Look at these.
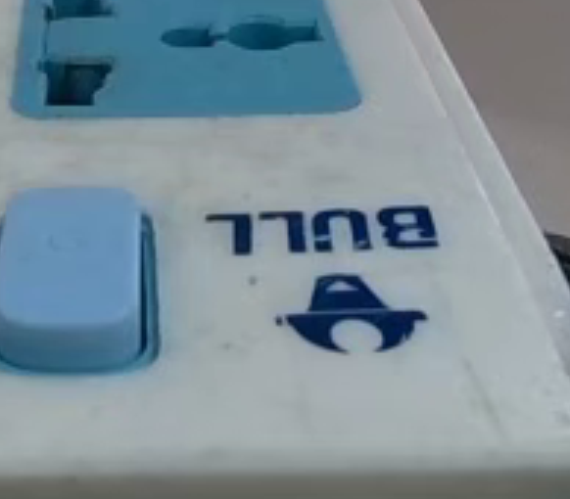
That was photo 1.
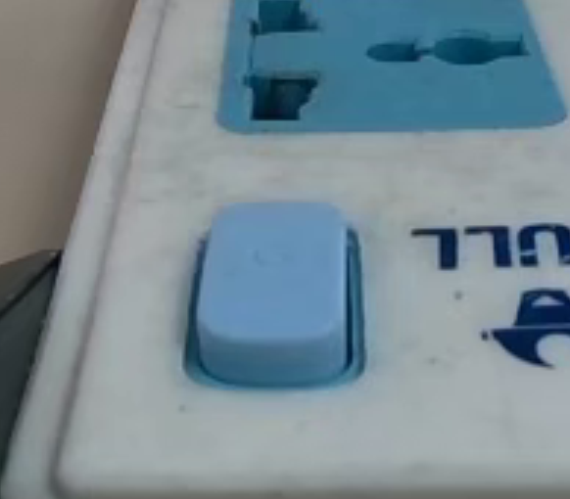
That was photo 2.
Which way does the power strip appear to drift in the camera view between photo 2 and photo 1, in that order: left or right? Left
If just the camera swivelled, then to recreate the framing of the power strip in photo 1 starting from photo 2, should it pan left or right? Right
